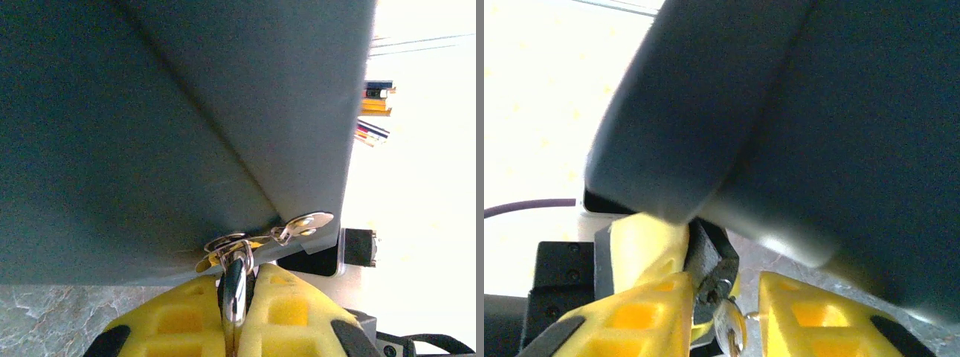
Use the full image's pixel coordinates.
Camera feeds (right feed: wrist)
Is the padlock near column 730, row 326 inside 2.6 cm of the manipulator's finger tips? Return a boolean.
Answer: true
